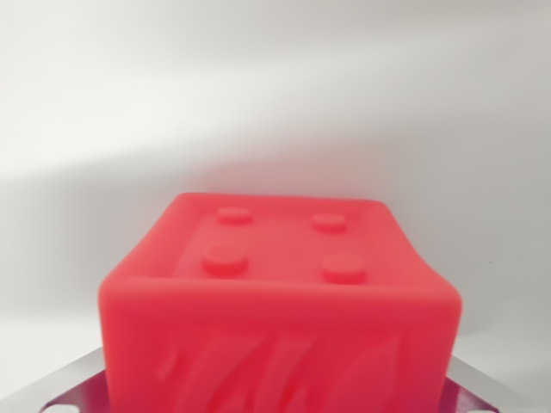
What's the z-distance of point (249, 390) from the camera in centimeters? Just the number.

7.3

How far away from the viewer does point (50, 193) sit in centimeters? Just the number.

11.7

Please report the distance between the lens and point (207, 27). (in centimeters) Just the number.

10.5

